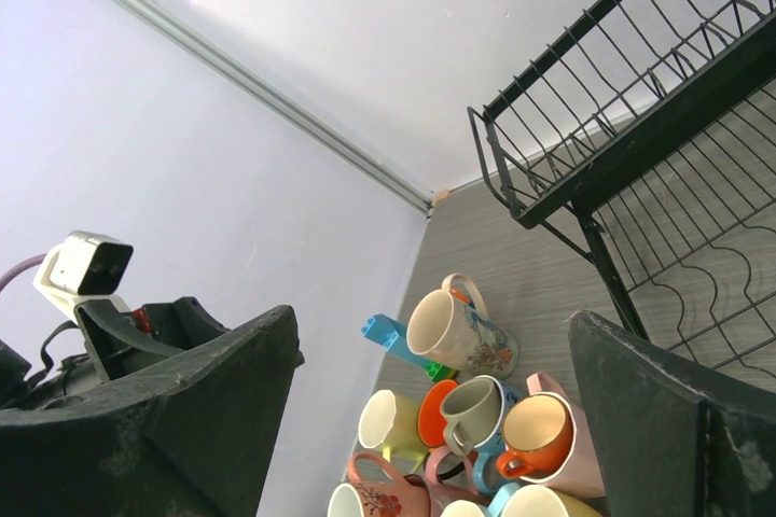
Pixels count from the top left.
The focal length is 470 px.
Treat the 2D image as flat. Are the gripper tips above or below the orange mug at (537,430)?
Above
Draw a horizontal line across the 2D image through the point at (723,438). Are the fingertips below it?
No
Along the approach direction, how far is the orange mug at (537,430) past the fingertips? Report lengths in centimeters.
7.3 cm
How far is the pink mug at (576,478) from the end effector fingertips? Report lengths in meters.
0.336 m
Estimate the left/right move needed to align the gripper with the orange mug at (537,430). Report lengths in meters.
Right: 0.090 m
